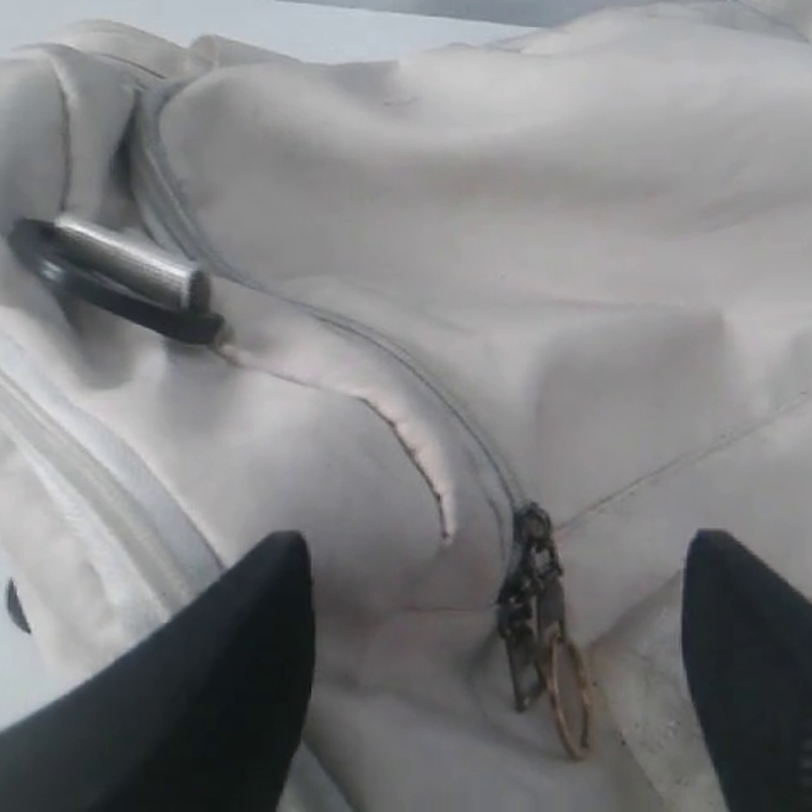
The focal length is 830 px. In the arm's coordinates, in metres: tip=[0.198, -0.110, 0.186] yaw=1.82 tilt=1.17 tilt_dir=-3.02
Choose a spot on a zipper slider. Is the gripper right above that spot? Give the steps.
Zipper slider: at (533, 630)
Spot straight below the gripper: (408, 748)
Error right in the picture ~ 0.034 m
Error up in the picture ~ 0.042 m
Picture right, in the arm's axes = (cos(yaw), sin(yaw)) = (cos(1.82), sin(1.82)) = (-0.247, 0.969)
Picture up, in the arm's axes = (-sin(yaw), cos(yaw)) = (-0.969, -0.247)
Move = error right * picture right + error up * picture up = 0.034 * (-0.247, 0.969) + 0.042 * (-0.969, -0.247) = (-0.049, 0.023) m
Goal = tip + move = (0.198, -0.110) + (-0.049, 0.023) = (0.149, -0.087) m
Length of the move = sqrt((-0.049)**2 + 0.023**2) = 0.054 m
Lined up (within 0.02 m)? 0.054 >= 0.02, so no
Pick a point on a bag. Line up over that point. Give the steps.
Bag: at (619, 279)
Spot straight below the gripper: (408, 748)
Error right in the picture ~ 0.072 m
Error up in the picture ~ 0.185 m
Picture right, in the arm's axes = (cos(yaw), sin(yaw)) = (cos(1.82), sin(1.82)) = (-0.247, 0.969)
Picture up, in the arm's axes = (-sin(yaw), cos(yaw)) = (-0.969, -0.247)
Move = error right * picture right + error up * picture up = 0.072 * (-0.247, 0.969) + 0.185 * (-0.969, -0.247) = (-0.197, 0.024) m
Goal = tip + move = (0.198, -0.110) + (-0.197, 0.024) = (0.001, -0.086) m
Length of the move = sqrt((-0.197)**2 + 0.024**2) = 0.198 m
Lined up before the move (within 0.02 m)? 0.198 >= 0.02, so no
